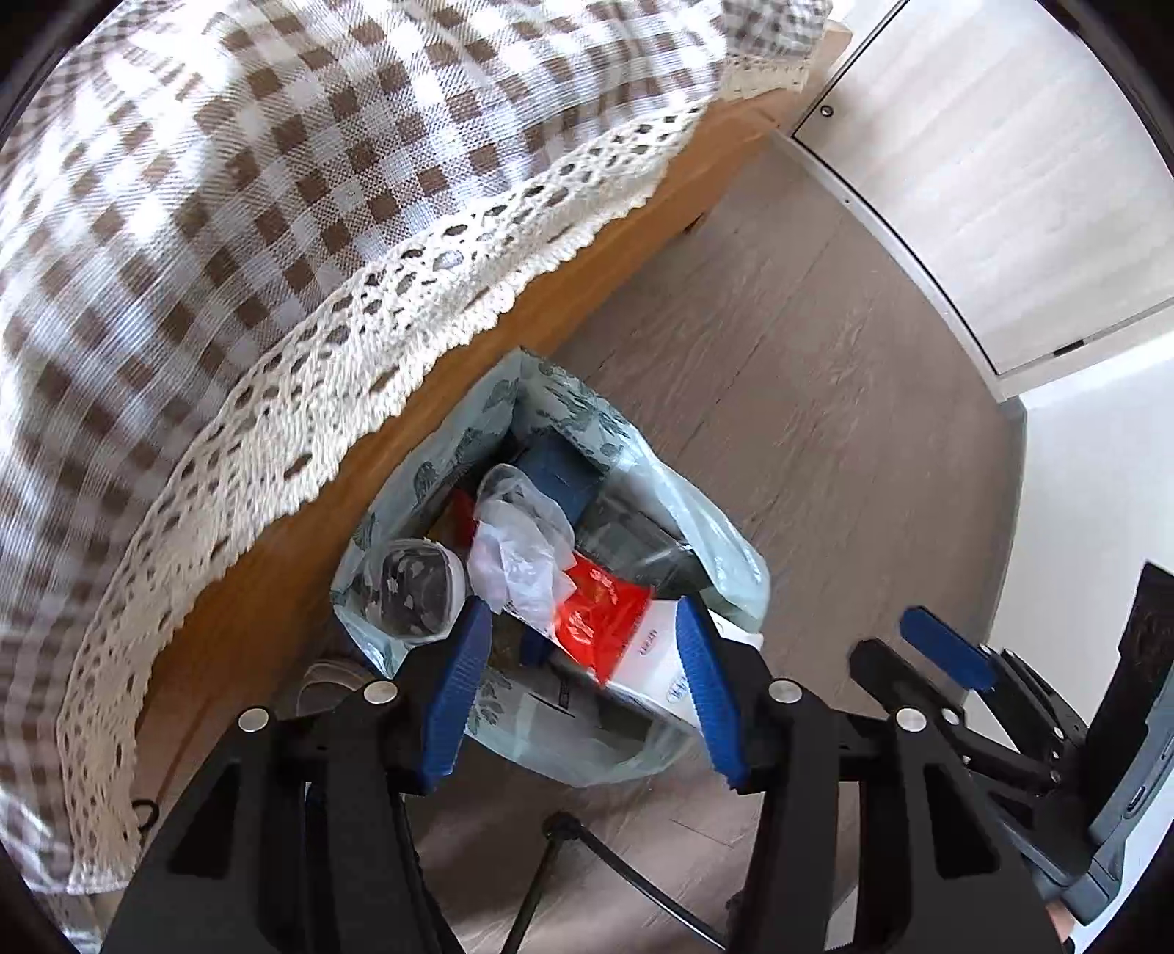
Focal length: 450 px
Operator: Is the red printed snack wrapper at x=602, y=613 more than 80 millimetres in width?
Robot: no
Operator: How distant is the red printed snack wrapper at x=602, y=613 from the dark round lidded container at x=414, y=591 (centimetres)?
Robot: about 12.2 centimetres
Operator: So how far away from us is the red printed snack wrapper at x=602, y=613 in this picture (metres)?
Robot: about 0.290 metres
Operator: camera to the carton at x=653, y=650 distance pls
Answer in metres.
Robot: about 0.272 metres
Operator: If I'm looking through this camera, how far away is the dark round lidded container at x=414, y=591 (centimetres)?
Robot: about 27.1 centimetres
